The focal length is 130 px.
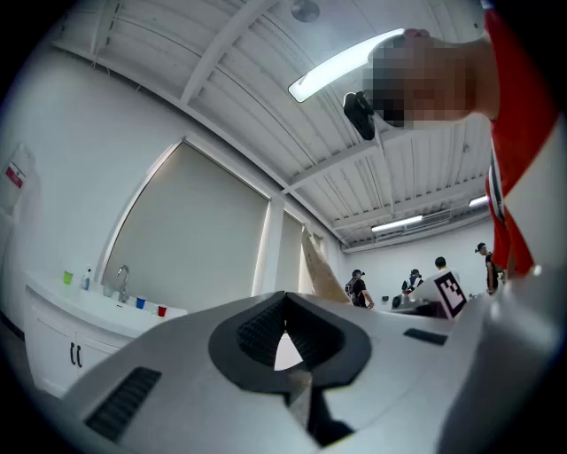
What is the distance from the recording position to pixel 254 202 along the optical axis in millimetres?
2038

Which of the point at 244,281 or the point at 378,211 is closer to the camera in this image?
the point at 244,281

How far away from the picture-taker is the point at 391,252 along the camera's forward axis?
3.421m

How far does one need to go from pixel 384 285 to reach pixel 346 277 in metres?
1.193

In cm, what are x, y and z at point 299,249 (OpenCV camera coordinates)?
(30.6, 45.0, 264.0)

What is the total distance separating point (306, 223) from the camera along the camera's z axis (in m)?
2.869

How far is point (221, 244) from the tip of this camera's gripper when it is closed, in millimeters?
1566

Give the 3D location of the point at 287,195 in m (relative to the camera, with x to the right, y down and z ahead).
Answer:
(0.070, -0.583, 2.419)

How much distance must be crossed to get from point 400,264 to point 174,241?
16.398 feet

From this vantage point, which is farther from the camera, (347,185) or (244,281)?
(347,185)

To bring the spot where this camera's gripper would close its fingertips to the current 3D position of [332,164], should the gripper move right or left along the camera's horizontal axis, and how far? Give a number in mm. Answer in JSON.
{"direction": "right", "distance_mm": 690}

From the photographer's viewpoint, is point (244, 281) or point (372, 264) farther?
point (372, 264)

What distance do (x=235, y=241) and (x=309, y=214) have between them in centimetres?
180.9

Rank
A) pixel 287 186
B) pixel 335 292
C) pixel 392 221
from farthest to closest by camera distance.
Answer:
pixel 392 221 → pixel 287 186 → pixel 335 292

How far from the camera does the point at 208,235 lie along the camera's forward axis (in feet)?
4.545

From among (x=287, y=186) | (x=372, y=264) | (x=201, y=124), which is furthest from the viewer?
(x=372, y=264)

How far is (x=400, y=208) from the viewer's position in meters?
2.290

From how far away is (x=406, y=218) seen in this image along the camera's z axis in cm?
231.1

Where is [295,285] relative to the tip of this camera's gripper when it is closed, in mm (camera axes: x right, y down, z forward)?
(204, 991, 2181)

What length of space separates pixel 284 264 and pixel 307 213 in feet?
4.073

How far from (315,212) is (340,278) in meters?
2.140

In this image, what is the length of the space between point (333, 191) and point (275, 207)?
3.913 ft

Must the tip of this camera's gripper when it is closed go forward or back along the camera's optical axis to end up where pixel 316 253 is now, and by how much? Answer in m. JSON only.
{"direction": "forward", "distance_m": 0.062}

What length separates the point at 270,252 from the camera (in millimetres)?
1809

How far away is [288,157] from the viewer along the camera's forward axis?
1914 mm

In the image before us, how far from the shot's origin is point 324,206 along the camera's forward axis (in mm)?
2878

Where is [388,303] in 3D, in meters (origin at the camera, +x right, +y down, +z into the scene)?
(2.920, 2.137, 2.863)
